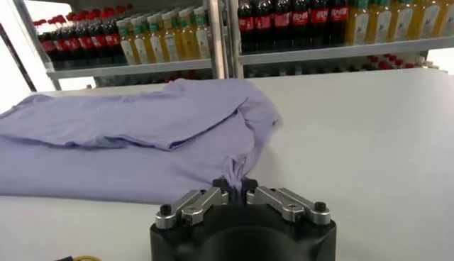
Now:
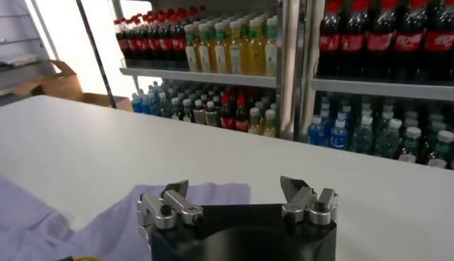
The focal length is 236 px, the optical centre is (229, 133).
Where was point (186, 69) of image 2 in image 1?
[123, 64]
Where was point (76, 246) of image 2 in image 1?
[99, 152]
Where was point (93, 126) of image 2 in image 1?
[59, 102]
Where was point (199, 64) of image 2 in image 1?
[137, 57]
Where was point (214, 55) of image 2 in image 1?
[151, 46]
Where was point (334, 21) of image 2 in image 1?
[247, 7]
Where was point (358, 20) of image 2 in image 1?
[264, 5]
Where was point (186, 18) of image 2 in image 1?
[116, 16]
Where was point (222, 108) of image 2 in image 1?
hidden
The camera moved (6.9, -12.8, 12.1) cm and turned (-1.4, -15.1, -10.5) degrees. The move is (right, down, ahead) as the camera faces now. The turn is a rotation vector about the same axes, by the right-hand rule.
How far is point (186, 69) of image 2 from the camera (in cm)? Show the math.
In image 1: (123, 64)
Lens distortion: small
Corrected for the turn = (123, 64) rotated by (1.4, 15.1, 10.5) degrees = (204, 51)
Shift in x = 204 − 186 = 18 px
Pixels from centre = 204 − 229 = -25 px
Depth = (focal length × move right − pixels from centre × move ahead) / shift = (236 × 6.9 − (-25) × 12.1) / 18 = (1628.4 − (-302.5)) / 18 = 1930.9 / 18 = 107.3 cm
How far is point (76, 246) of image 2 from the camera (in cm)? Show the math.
In image 1: (99, 152)
Lens distortion: small
Corrected for the turn = (99, 152) rotated by (1.4, 15.1, 10.5) degrees = (170, 128)
Shift in y = 128 − 246 = -118 px
Pixels from centre = 128 − 133 = -5 px
Depth = (focal length × move down − pixels from centre × move ahead) / shift = (236 × (-12.8) − (-5) × 12.1) / (-118) = (-3020.8 − (-60.5)) / (-118) = -2960.3 / (-118) = 25.1 cm
